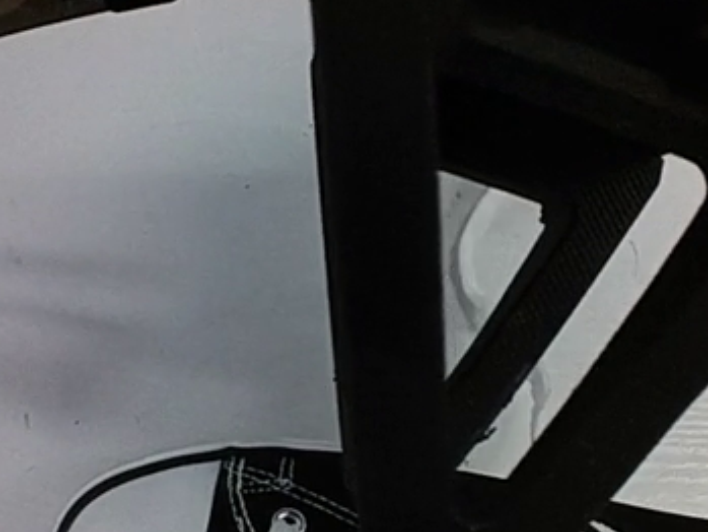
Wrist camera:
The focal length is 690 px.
Depth reading at the point at [5, 319]? (Unit: centimetres) Digits only. -> 27.8
From where this photo was taken, how far away is the point at [242, 368]? (Unit: centimetres) Digits only. -> 24.9
Check: the point at [43, 161] nearer than 71cm to camera? -> Yes.
Depth reading at the point at [674, 528]? (Unit: centimetres) Digits only. -> 16.6
From the camera, how far is the point at [51, 423]? (Unit: centimetres) Digits only. -> 24.8
Camera-to-point at [110, 303] range? (Unit: centimetres) Digits only. -> 27.4
i need the depth for the point at [51, 279]
(Unit: centimetres) Digits only. -> 28.6
